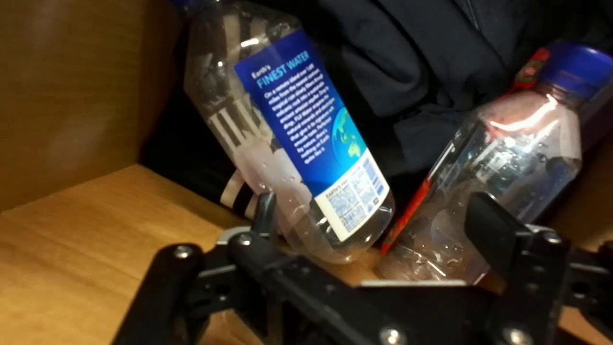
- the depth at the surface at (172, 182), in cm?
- Approx. 25 centimeters
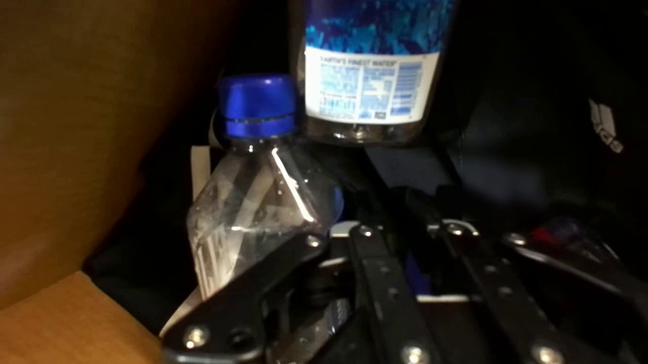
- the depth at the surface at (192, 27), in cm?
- Approx. 17 centimeters
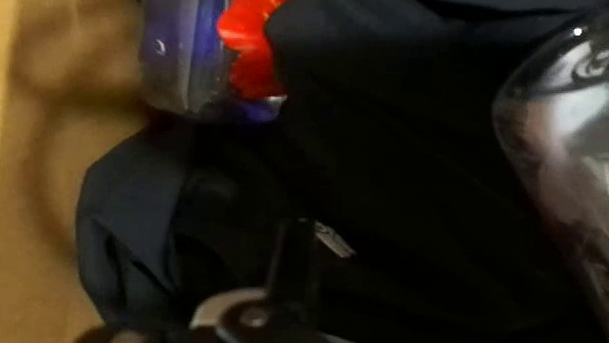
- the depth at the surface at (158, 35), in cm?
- Approx. 34 centimeters
